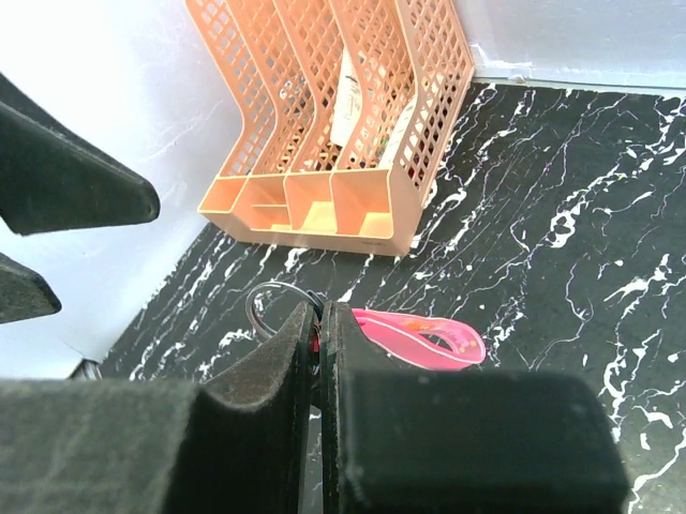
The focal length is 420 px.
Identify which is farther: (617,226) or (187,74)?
(187,74)

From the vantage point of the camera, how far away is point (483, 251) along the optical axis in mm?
452

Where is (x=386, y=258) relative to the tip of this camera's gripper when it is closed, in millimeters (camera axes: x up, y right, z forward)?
(20, 60, 368)

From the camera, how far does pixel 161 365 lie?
648mm

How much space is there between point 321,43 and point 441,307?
1.322 ft

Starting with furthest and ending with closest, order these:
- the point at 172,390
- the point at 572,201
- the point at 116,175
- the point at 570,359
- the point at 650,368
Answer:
the point at 572,201
the point at 570,359
the point at 650,368
the point at 116,175
the point at 172,390

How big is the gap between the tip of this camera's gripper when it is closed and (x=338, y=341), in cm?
4.8

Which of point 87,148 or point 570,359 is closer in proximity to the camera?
point 87,148

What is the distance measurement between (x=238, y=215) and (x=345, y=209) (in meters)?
0.17

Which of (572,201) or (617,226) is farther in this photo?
(572,201)

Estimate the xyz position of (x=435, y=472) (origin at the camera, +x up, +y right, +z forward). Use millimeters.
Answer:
(-15, 6, 29)

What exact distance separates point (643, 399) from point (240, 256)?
21.52 inches

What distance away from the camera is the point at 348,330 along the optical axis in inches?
4.32

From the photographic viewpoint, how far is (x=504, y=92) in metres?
0.55

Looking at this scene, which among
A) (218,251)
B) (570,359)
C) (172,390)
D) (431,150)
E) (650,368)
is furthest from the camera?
(218,251)

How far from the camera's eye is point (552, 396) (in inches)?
1.30

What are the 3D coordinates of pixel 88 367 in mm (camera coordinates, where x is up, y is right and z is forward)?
(-195, -465, 761)

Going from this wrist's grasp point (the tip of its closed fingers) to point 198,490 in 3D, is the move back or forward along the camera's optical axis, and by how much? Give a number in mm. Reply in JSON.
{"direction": "back", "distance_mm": 113}

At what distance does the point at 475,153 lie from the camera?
52.6cm

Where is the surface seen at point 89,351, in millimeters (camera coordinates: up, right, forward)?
(-166, -465, 765)

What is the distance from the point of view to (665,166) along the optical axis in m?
0.40

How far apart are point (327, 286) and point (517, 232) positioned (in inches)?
9.34

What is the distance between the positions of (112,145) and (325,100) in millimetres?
351

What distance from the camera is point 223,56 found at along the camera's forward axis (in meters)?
0.64

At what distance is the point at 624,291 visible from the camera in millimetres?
360

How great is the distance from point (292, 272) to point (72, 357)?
1.543 ft

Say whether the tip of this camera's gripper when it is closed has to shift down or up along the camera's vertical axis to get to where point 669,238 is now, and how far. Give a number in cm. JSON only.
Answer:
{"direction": "up", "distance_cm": 3.7}
